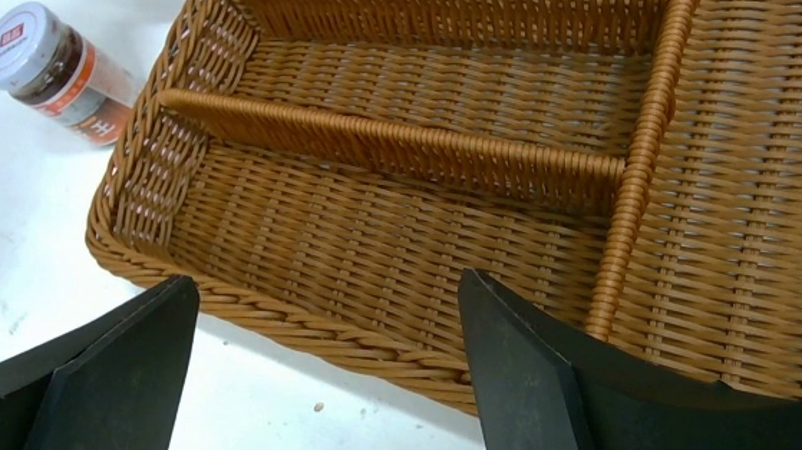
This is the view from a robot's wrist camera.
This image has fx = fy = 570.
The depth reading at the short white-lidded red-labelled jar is 35 cm.
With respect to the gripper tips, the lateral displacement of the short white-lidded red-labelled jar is 19 cm left.
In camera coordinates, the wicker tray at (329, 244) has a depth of 31 cm.
